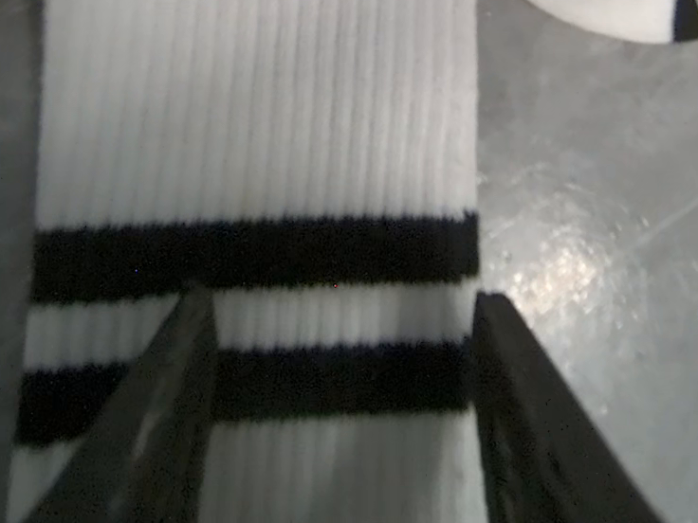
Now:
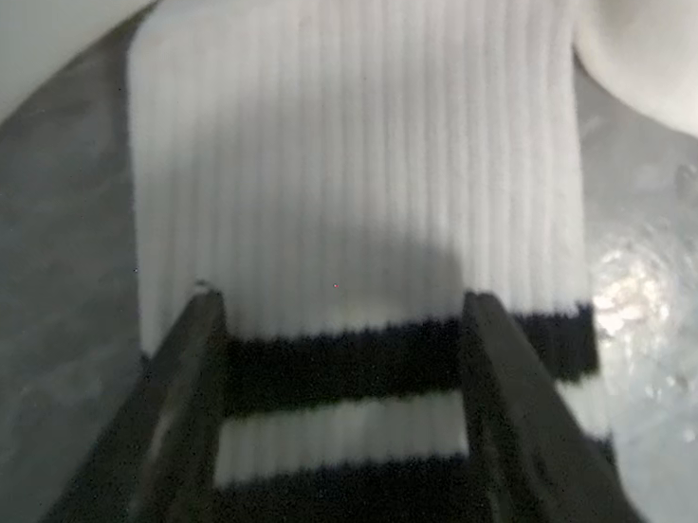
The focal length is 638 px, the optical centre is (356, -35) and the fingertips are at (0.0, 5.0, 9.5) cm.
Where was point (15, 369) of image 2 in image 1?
[16, 259]
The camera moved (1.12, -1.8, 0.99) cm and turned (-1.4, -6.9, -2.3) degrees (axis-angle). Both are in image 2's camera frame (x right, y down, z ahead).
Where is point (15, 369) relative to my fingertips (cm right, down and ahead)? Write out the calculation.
Match in image 1: (16, 259)
Lens distortion: small
With the camera's turn undone = (16, 259) rotated by (1.4, 6.9, 2.3) degrees = (102, 214)
Shift in y = 214 - 369 = -155 px
Pixels from centre = 214 - (-35) = 249 px
Depth = (focal length * move down - pixels from centre * move ahead) / shift = (638 * (-1.8) - 249 * 0.99) / (-155) = (-1148.4 - 246.51) / (-155) = -1394.91 / (-155) = 9.0 cm
Right of the camera ≈ -4.8 cm
Down from the camera ≈ 5.4 cm
Offset = (right, down, depth) - fingertips = (-4.8, 5.4, 9.0) - (0.0, 5.0, 9.5) = (-4.8, 0.4, -0.5) cm
Between the fingers? maybe
